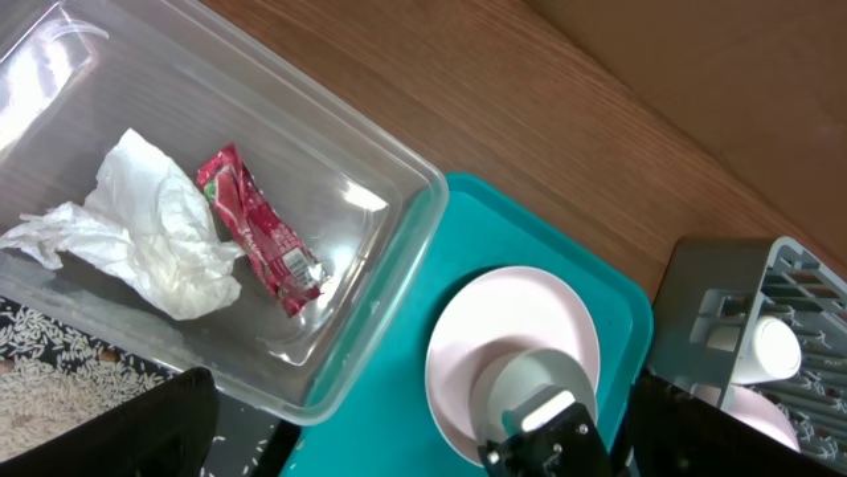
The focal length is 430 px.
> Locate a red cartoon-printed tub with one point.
not visible
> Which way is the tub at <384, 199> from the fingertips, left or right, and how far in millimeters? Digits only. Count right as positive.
-37
